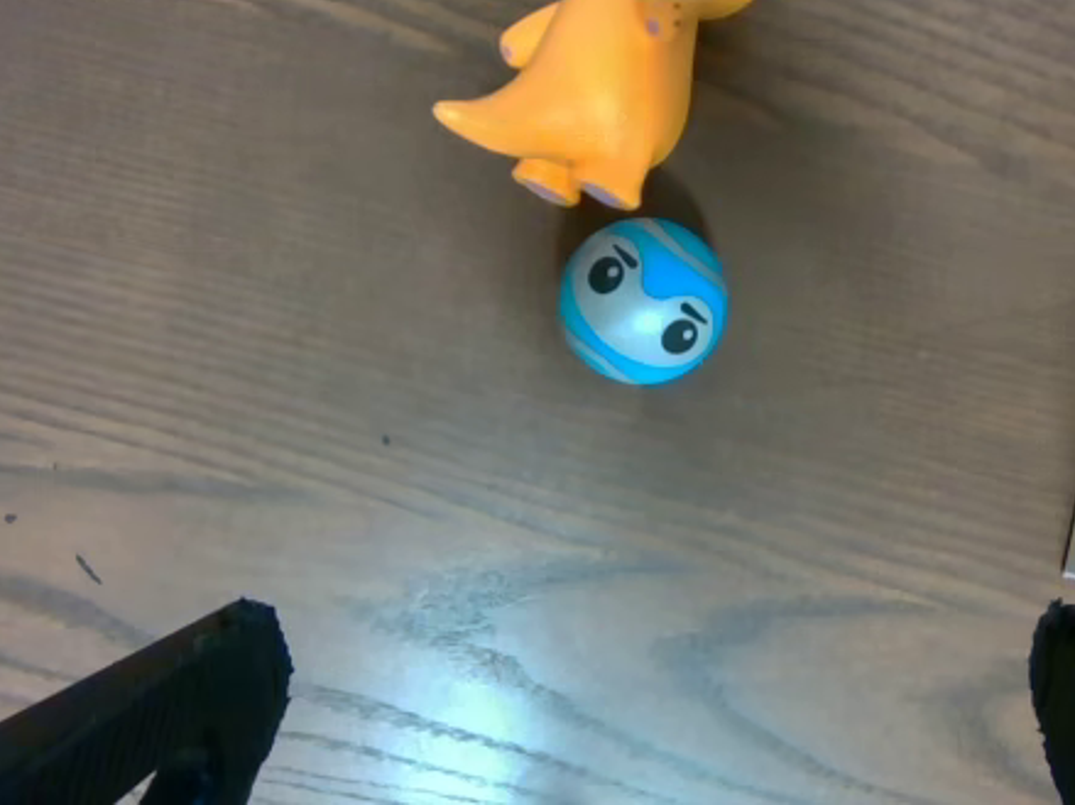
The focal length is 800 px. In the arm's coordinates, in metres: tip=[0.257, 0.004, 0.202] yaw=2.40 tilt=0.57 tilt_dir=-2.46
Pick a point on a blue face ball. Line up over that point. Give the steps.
Blue face ball: pixel (640, 307)
Where the gripper would land: (591, 513)
Gap right in the image ≈ 0.012 m
Gap up in the image ≈ 0.070 m
Image right, in the arm's axes = (cos(yaw), sin(yaw)) = (cos(2.40), sin(2.40)) = (-0.737, 0.675)
Image up, in the arm's axes = (-sin(yaw), cos(yaw)) = (-0.675, -0.737)
Move = gap right × image right + gap up × image up = 0.012 × (-0.737, 0.675) + 0.070 × (-0.675, -0.737) = (-0.056, -0.043) m
New position = tip + move = (0.257, 0.004) + (-0.056, -0.043) = (0.201, -0.039) m
Distance to move = √((-0.056)² + (-0.043)²) = 0.071 m
Lined up to begin with (within 0.02 m)? 0.071 ≥ 0.02, so no
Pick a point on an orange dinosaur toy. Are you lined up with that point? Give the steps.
Orange dinosaur toy: pixel (586, 118)
Where the gripper would land: (591, 513)
Gap right in the image ≈ -0.006 m
Gap up in the image ≈ 0.132 m
Image right, in the arm's axes = (cos(yaw), sin(yaw)) = (cos(2.40), sin(2.40)) = (-0.737, 0.675)
Image up, in the arm's axes = (-sin(yaw), cos(yaw)) = (-0.675, -0.737)
Move = gap right × image right + gap up × image up = -0.006 × (-0.737, 0.675) + 0.132 × (-0.675, -0.737) = (-0.085, -0.101) m
New position = tip + move = (0.257, 0.004) + (-0.085, -0.101) = (0.172, -0.097) m
Distance to move = √((-0.085)² + (-0.101)²) = 0.132 m
Lined up (within 0.02 m)? 0.132 ≥ 0.02, so no
